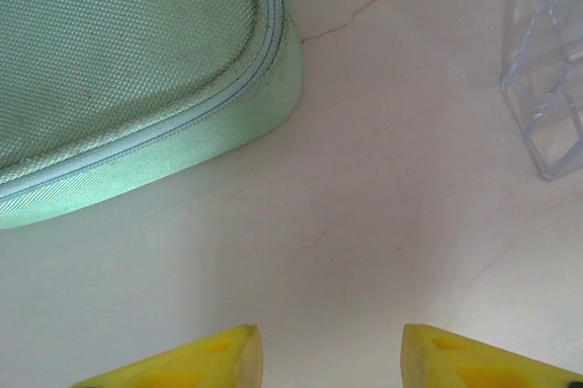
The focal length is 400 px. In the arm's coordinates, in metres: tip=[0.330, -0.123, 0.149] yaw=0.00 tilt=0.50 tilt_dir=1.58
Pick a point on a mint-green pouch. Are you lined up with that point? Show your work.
Mint-green pouch: at (147, 64)
Going straight down, the gripper lands at: (332, 272)
Gap right in the picture ≈ -0.064 m
Gap up in the picture ≈ 0.086 m
Picture right, in the arm's axes = (cos(yaw), sin(yaw)) = (cos(0.00), sin(0.00)) = (1.000, 0.000)
Picture up, in the arm's axes = (-sin(yaw), cos(yaw)) = (0.000, 1.000)
Move = gap right × picture right + gap up × picture up = -0.064 × (1.000, 0.000) + 0.086 × (0.000, 1.000) = (-0.064, 0.086) m
New position = tip + move = (0.330, -0.123) + (-0.064, 0.086) = (0.266, -0.037) m
Length of the move = √((-0.064)² + 0.086²) = 0.107 m
Lined up (within 0.02 m)? 0.107 ≥ 0.02, so no
